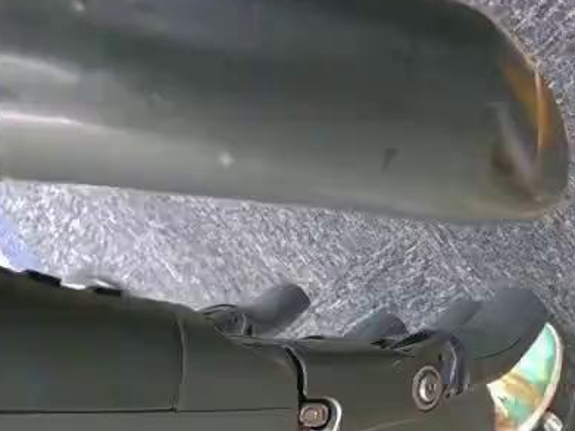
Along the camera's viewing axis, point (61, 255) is 1.33 meters out.
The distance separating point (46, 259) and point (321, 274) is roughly 0.68 meters.
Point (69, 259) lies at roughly 1.32 meters from the camera.
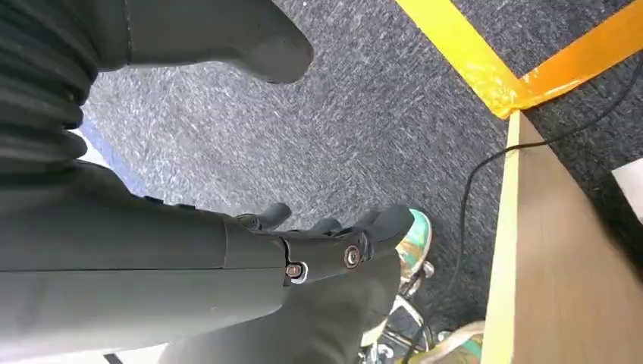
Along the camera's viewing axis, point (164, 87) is 1.00 meters out.
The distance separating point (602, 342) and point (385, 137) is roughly 0.54 meters.
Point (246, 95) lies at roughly 0.88 meters from the camera.
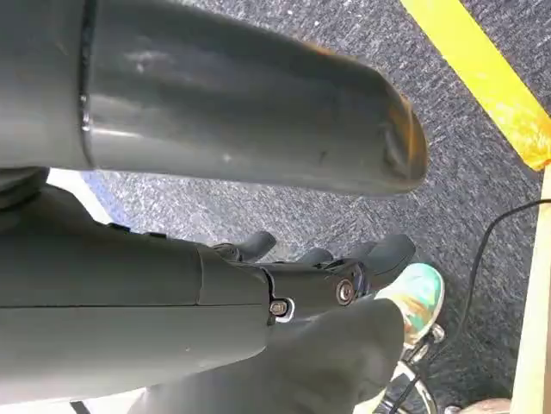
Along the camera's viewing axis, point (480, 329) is 0.73 meters out.
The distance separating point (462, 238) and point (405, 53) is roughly 0.36 meters.
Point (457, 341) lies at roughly 0.77 meters from the camera.
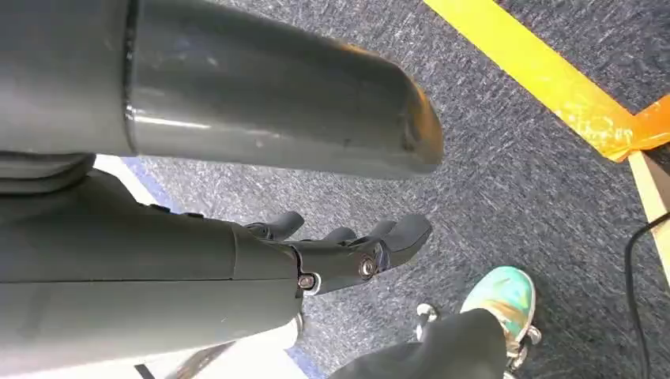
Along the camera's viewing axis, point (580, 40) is 0.52 meters out.
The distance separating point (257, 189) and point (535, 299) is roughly 0.78 meters.
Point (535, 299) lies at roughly 0.69 meters from the camera.
